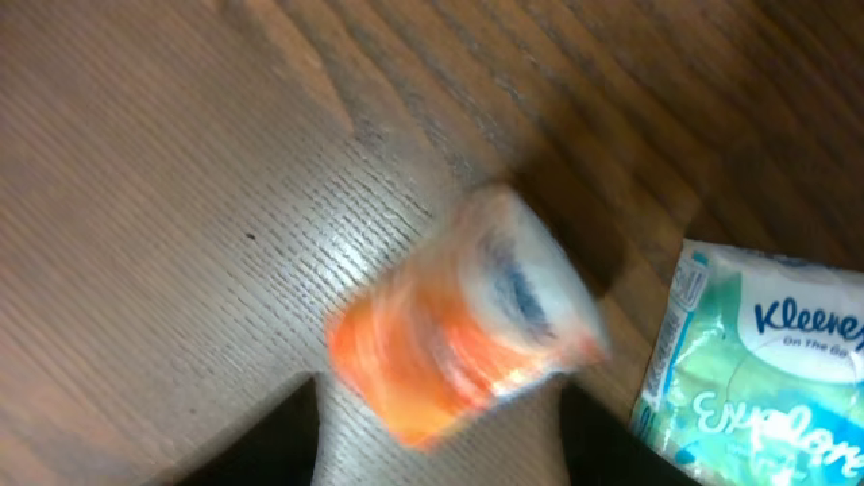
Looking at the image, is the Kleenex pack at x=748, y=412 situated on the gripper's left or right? right
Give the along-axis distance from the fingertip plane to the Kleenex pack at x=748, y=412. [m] 0.012 m
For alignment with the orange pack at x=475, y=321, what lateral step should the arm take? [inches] right: 0.4 in
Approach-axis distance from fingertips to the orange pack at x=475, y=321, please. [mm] 16 mm
